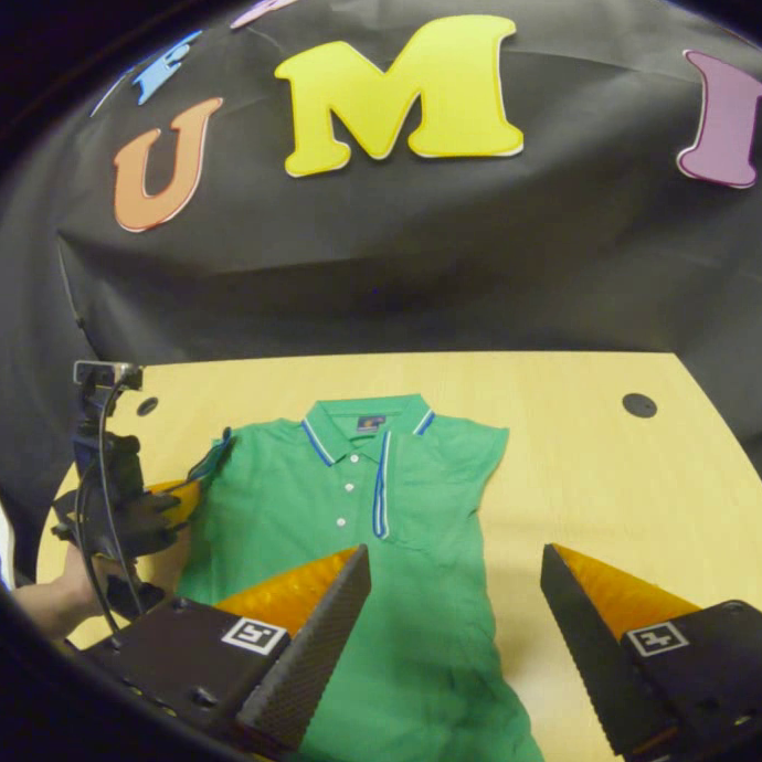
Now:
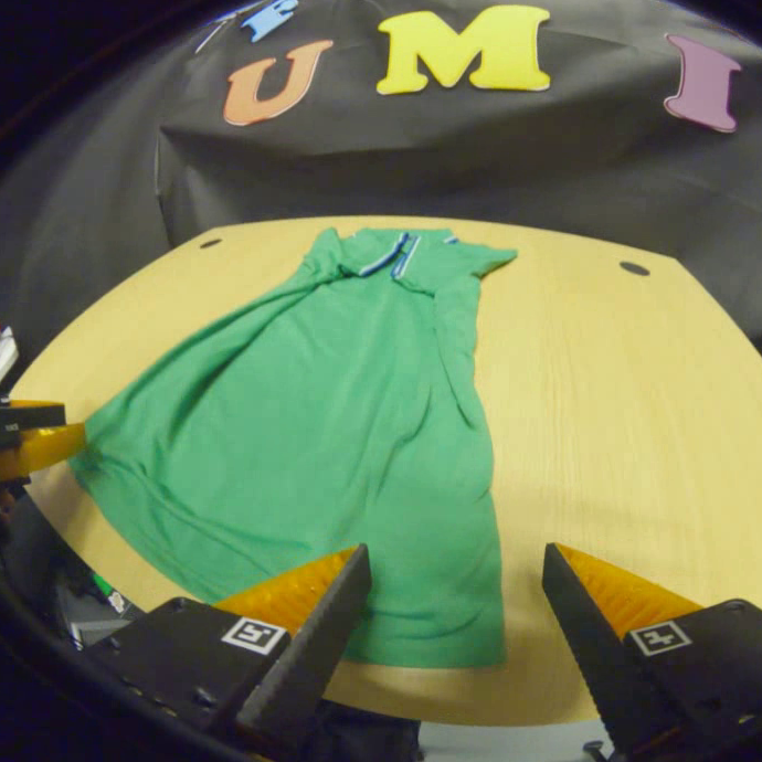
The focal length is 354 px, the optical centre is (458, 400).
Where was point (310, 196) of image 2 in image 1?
[243, 319]
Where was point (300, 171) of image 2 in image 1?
[223, 291]
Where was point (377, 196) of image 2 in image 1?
[320, 318]
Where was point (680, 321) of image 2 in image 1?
[696, 499]
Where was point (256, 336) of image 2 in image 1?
hidden
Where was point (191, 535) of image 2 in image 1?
out of view
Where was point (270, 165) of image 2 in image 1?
[186, 283]
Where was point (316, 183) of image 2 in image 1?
[245, 306]
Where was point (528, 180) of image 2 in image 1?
[503, 288]
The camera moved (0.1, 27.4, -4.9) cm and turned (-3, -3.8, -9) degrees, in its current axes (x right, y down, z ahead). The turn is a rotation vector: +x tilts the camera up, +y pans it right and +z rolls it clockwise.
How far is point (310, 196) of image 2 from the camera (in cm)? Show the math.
In image 1: (243, 319)
Lens distortion: too large to triangulate
Depth by eye ~ 64.4 cm
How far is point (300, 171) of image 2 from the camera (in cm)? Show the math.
In image 1: (223, 291)
Lens distortion: too large to triangulate
Depth by eye ~ 58.7 cm
